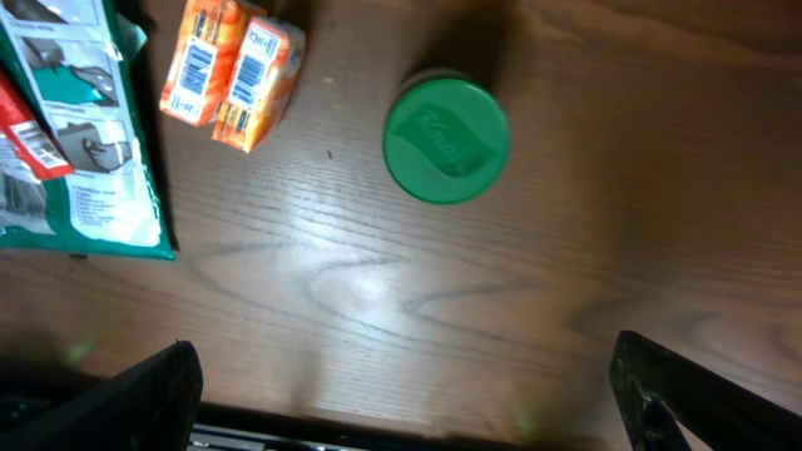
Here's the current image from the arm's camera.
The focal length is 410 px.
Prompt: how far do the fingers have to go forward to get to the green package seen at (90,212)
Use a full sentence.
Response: The approach depth from the fingertips to the green package seen at (90,212) is about 0.201 metres.

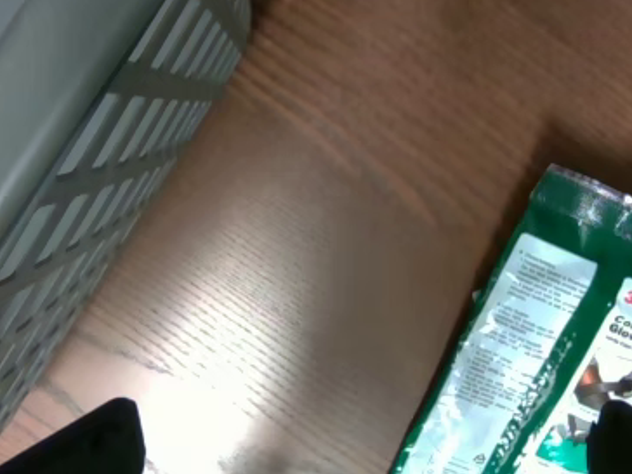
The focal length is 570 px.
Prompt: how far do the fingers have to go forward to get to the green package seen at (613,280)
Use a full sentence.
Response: The approach depth from the fingertips to the green package seen at (613,280) is about 0.224 metres.

